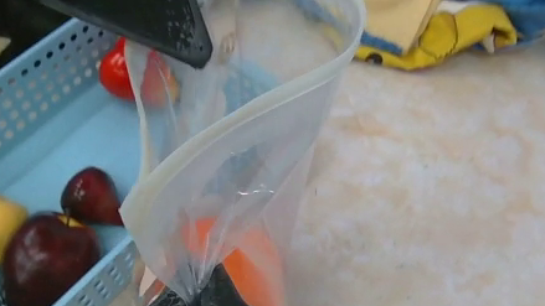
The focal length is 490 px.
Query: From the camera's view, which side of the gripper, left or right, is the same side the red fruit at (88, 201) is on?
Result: Left
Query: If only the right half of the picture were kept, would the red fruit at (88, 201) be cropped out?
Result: Yes
